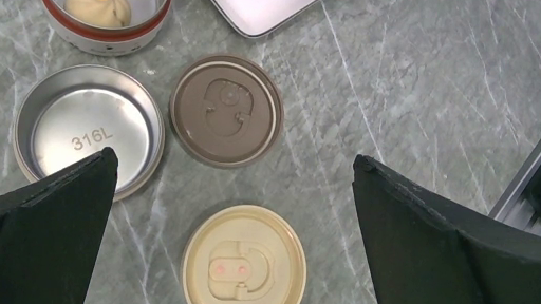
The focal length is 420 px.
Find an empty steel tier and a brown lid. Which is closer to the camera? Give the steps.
Empty steel tier: pixel (88, 134), depth ≈ 36.7 cm
Brown lid: pixel (227, 112), depth ≈ 42.1 cm
Depths: 36.7 < 42.1
Answer: empty steel tier
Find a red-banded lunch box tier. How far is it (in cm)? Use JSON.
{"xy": [110, 37], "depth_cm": 36.1}
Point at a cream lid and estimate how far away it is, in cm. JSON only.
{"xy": [243, 272], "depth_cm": 38.1}
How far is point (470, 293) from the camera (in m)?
0.07
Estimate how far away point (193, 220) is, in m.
0.39
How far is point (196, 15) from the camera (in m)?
0.45
